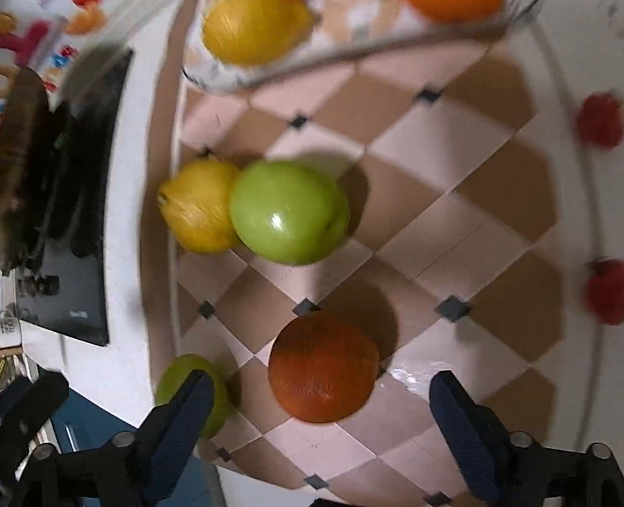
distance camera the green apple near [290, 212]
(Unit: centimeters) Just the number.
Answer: 13.6
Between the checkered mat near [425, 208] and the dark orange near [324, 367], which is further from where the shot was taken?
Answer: checkered mat
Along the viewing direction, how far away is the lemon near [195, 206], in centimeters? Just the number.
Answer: 16.3
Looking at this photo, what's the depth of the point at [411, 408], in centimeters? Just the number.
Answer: 15.3
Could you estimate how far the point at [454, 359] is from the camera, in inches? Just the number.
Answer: 5.7
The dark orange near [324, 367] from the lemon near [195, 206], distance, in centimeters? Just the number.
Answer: 10.7
